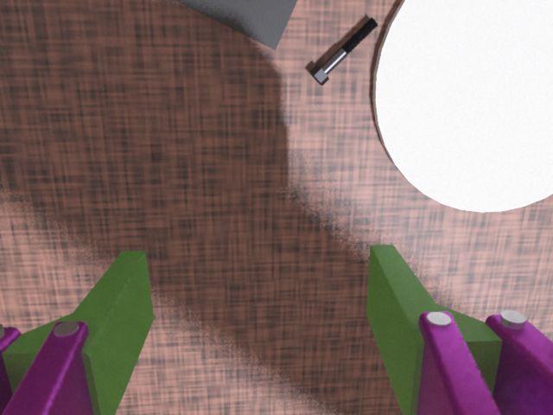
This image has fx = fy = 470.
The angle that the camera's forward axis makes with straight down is 20°.
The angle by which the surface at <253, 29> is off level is 0°.
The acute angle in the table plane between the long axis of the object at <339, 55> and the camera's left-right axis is 44°.
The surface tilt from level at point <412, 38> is 0°.
